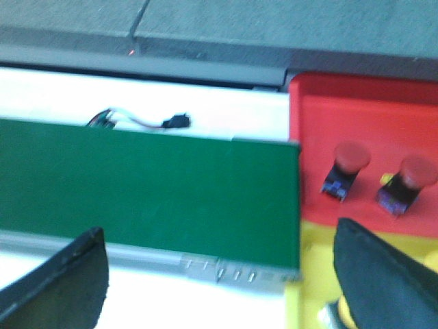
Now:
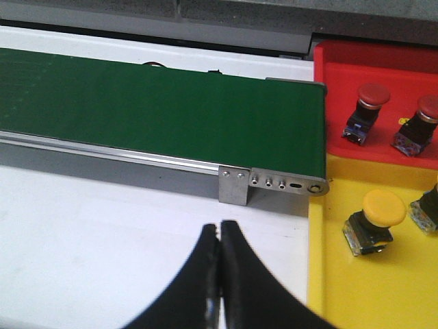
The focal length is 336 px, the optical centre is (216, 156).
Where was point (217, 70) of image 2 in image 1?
[185, 112]
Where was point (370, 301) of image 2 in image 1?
out of view
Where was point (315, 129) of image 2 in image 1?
[288, 204]
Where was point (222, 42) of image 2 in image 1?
[190, 76]
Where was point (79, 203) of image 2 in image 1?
hidden
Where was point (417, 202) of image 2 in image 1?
hidden
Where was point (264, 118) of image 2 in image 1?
[231, 190]
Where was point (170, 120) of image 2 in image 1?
[125, 198]
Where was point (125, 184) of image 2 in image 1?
hidden
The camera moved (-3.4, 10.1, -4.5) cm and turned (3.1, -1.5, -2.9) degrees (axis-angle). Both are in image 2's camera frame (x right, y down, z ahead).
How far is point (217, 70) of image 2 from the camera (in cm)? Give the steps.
Same point in image 1: (185, 112)
Lens distortion: small
With the camera's turn undone = (185, 112) rotated by (-3.1, 1.5, 2.9) degrees = (196, 129)
Disparity in y = 129 - 70 = 59 px
Pixels from centre = 129 - 156 = -27 px
Depth = (focal length * move down - pixels from centre * move ahead) / disparity = (336 * 10.1 - (-27) * (-4.5)) / 59 = (3393.6 - 121.5) / 59 = 3272.1 / 59 = 55.5 cm
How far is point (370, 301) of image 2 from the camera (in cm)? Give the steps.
Same point in image 1: out of view, so can't triangulate
Depth by eye ≈ 33.0 cm
